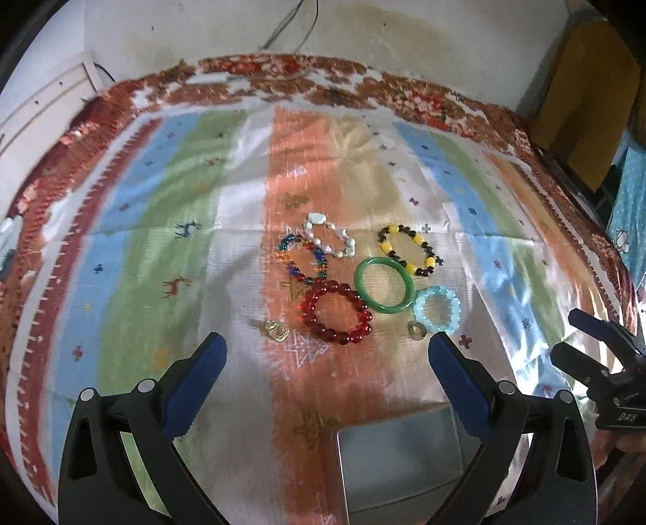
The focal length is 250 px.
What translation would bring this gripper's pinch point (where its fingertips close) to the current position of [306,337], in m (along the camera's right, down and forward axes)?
(-0.020, 0.034, 0.104)

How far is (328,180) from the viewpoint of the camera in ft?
1.233

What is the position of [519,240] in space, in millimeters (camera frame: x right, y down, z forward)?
(399, -55, 403)

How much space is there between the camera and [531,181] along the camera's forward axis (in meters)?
0.646

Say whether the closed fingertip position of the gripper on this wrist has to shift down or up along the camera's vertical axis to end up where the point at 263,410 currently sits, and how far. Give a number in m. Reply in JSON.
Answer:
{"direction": "down", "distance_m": 0.091}

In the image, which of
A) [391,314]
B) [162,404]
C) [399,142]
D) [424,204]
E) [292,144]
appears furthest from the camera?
[399,142]

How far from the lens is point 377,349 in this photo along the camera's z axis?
0.238 m

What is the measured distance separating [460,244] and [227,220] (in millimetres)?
341

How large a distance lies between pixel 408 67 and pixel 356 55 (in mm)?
222

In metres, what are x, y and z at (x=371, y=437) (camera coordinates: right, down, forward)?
(0.040, 0.155, 0.185)

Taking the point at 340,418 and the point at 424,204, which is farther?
the point at 424,204

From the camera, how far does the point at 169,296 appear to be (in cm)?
22.7

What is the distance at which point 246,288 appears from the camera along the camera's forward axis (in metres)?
0.251

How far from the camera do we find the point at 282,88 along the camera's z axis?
587 millimetres

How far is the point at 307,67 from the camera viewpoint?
654 mm

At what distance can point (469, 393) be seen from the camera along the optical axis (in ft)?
0.226

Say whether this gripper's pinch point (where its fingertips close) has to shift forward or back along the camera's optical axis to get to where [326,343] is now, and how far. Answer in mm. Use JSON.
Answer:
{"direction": "forward", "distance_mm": 105}

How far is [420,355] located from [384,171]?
0.320 metres

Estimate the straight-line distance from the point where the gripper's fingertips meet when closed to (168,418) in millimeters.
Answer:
91

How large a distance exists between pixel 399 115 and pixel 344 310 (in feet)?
2.104

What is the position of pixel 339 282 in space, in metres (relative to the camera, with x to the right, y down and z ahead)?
(0.014, 0.017, 0.278)

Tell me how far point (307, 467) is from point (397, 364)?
0.439 feet

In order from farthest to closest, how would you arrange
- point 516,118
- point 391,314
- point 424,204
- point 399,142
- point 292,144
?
point 516,118, point 399,142, point 292,144, point 424,204, point 391,314

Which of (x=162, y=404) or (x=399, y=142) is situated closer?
(x=162, y=404)

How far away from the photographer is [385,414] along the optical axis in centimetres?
20.1

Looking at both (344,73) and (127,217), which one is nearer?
(127,217)

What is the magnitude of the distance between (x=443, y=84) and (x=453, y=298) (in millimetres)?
1035
